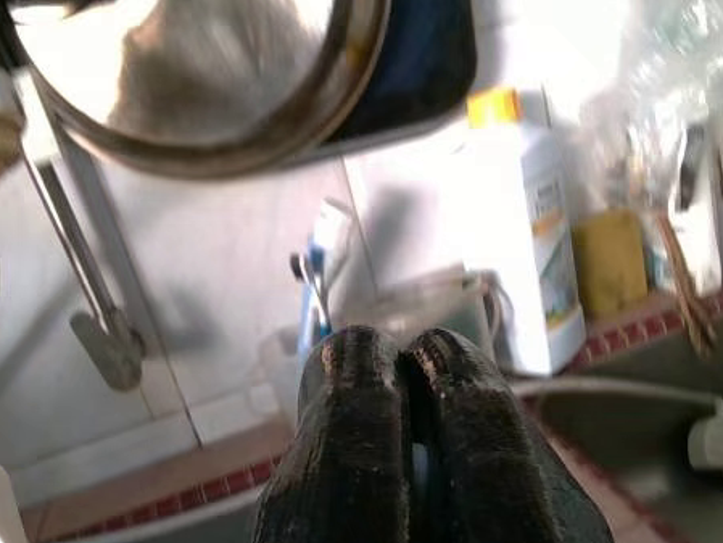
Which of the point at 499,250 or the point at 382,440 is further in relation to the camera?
the point at 499,250

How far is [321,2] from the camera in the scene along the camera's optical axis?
1.361ft

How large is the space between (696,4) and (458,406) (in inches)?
21.37

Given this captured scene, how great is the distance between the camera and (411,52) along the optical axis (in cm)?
48.4

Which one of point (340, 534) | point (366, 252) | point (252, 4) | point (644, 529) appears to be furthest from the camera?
point (366, 252)

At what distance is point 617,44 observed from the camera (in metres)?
0.549

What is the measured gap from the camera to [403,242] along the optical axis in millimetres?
567

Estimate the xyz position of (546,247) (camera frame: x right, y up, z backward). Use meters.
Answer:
(0.142, 0.018, -0.500)

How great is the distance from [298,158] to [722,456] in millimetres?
447

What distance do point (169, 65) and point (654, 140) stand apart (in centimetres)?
38.1

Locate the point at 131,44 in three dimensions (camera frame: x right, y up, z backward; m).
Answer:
(-0.147, 0.145, -0.417)

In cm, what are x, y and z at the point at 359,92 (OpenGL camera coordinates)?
(-0.2, 13.0, -48.0)

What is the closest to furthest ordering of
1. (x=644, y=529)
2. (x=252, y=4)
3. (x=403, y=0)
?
(x=644, y=529) → (x=252, y=4) → (x=403, y=0)

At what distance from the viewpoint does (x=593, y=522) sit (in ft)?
0.205

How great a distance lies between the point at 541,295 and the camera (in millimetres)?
501

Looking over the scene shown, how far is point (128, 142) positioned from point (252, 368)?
213 millimetres

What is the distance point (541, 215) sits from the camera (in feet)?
1.614

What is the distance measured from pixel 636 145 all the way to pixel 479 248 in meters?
0.162

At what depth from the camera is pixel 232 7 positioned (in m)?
0.413

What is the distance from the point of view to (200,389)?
54.4 centimetres

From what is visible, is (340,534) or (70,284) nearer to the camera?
(340,534)

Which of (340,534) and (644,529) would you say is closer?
(340,534)

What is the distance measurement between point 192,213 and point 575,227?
0.335 metres
